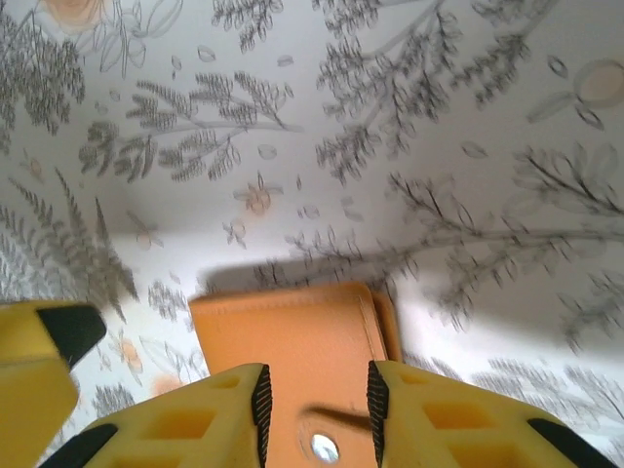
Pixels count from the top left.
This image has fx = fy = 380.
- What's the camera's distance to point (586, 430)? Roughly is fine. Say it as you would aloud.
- Four inches
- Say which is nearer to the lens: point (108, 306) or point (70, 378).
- Point (70, 378)
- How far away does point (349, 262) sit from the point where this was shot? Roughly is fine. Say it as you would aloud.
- Five inches
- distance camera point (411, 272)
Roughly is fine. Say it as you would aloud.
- Four inches
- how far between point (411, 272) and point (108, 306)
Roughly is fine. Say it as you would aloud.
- Six inches
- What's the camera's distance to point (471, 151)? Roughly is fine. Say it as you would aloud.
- Four inches
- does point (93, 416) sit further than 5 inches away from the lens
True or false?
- True
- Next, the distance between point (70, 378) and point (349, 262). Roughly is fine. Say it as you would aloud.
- Three inches
